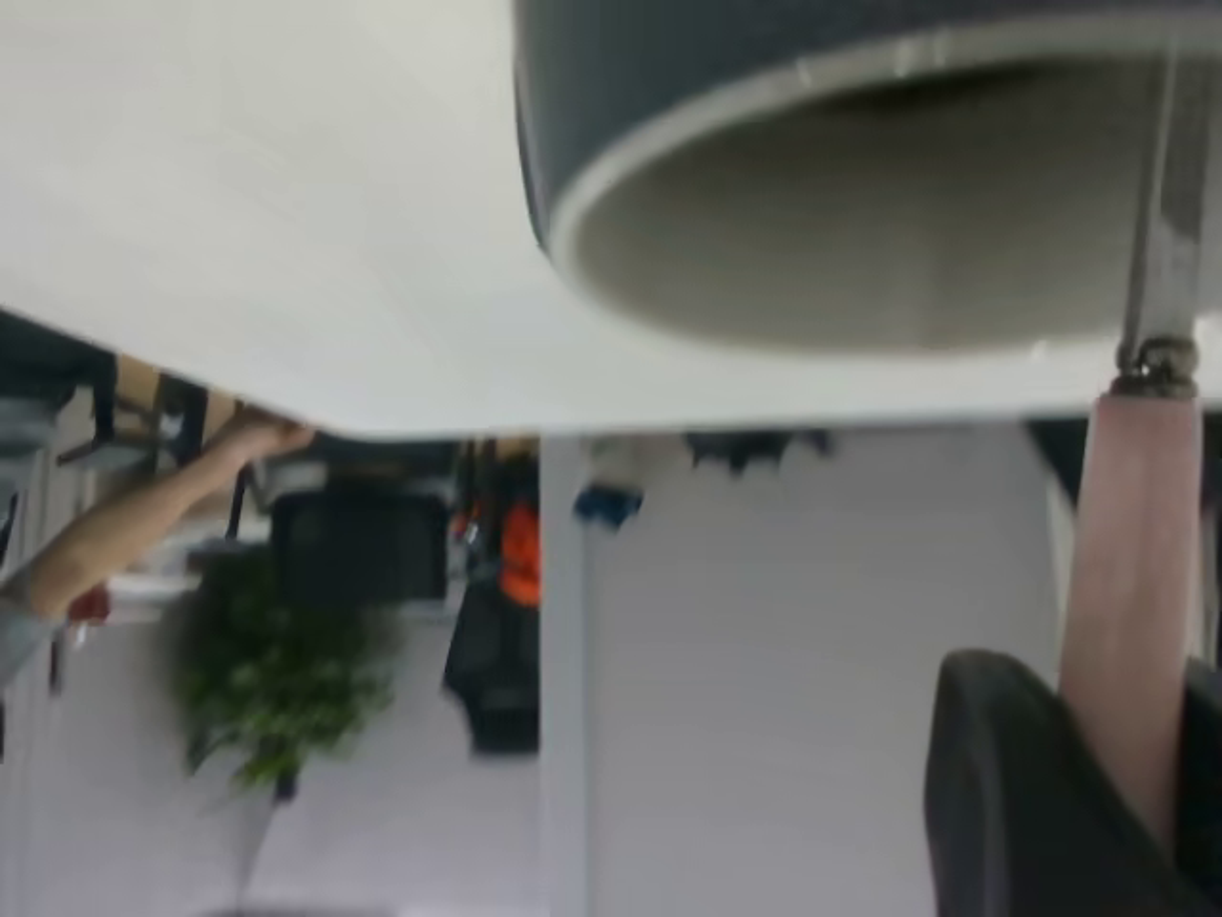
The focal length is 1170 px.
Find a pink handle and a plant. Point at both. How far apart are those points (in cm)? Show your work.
Pink handle: pixel (1127, 554), depth ≈ 11.5 cm
Plant: pixel (289, 669), depth ≈ 377.7 cm
Difference across the image ≈ 128.8 cm
Depth difference = 377.7 - 11.5 = 366.2 cm
Straight-line distance = √(difference across the image² + depth difference²) = √(128.8² + 366.2²) = 388.2 cm
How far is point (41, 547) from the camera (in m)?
1.510
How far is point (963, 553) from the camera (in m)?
1.385
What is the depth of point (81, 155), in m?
0.308
